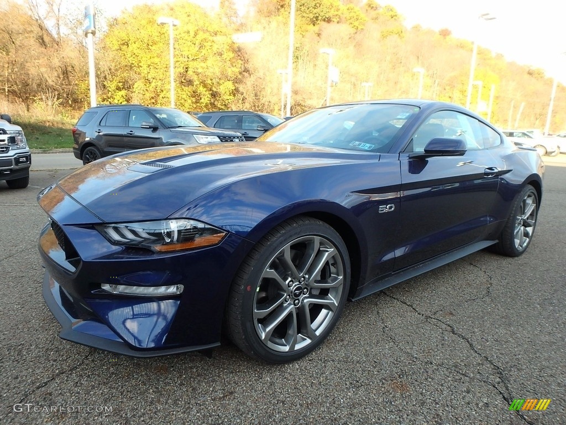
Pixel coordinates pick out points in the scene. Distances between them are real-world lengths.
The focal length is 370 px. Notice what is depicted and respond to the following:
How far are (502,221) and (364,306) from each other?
1802 millimetres

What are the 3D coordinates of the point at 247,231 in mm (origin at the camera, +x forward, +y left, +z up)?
(1733, 163, -89)

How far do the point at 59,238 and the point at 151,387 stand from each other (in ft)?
2.92

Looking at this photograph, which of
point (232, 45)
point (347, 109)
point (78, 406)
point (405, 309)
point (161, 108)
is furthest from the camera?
point (232, 45)

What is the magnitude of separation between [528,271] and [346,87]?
48.3 m

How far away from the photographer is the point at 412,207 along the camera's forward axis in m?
2.49

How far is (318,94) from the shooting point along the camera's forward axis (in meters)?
41.9

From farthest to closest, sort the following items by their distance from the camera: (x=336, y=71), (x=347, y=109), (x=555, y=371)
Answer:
(x=336, y=71) → (x=347, y=109) → (x=555, y=371)

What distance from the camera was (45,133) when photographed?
17141mm

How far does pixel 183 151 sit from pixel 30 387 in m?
1.59

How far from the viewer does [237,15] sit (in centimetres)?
4666

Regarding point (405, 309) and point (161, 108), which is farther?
point (161, 108)

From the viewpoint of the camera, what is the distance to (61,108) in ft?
74.9

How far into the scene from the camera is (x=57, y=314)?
1876 millimetres

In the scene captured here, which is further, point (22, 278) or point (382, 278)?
point (22, 278)

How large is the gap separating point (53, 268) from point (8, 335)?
2.44 feet

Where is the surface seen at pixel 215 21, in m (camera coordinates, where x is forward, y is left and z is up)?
(31.91, 5.74, 16.29)

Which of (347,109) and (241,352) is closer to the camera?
(241,352)

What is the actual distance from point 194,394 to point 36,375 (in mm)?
825

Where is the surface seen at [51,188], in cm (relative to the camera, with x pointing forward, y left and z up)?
(227, 141, 14)

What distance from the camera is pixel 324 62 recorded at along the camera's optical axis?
44.0 m

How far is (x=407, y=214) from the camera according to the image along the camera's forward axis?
97.2 inches

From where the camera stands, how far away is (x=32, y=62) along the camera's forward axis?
2059cm
